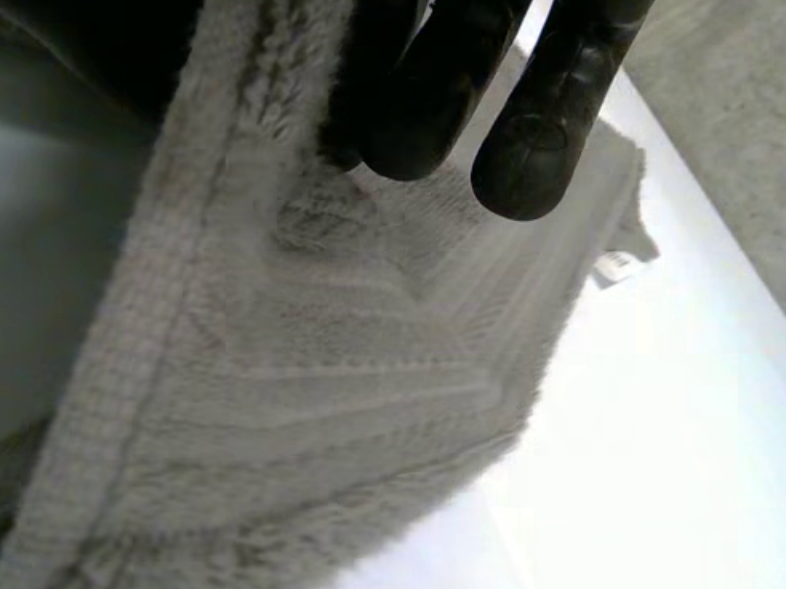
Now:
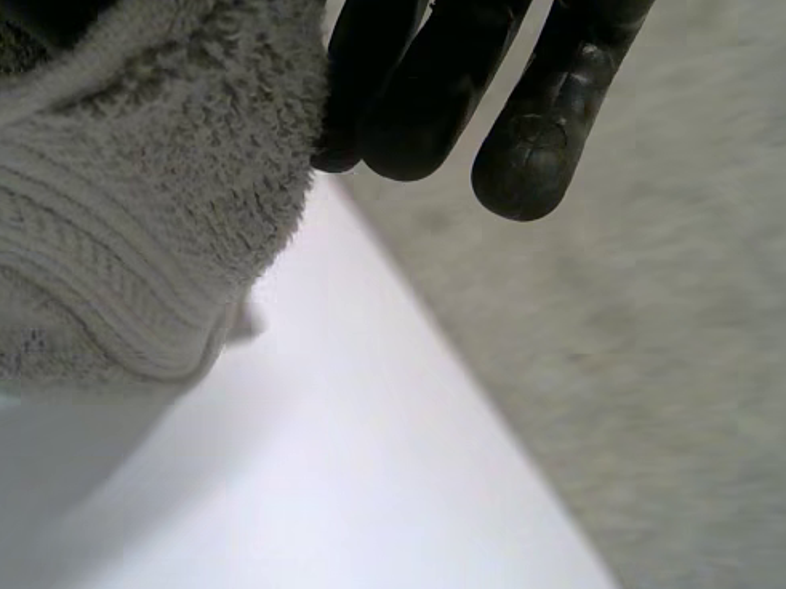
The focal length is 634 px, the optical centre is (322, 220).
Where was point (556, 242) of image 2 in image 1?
out of view
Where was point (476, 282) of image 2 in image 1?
out of view
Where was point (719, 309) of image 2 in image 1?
out of view
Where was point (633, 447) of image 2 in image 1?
out of view
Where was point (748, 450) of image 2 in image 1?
out of view
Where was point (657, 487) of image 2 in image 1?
out of view
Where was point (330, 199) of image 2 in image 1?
[667, 152]
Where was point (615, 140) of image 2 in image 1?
out of view
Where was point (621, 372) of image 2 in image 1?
out of view
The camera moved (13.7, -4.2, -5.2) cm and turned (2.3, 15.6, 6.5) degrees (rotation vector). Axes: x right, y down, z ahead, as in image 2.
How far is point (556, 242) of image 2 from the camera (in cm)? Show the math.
In image 1: out of view, so can't triangulate
Estimated depth ~ 64.6 cm
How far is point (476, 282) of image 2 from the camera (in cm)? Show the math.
In image 1: out of view, so can't triangulate
Estimated depth ~ 68.6 cm
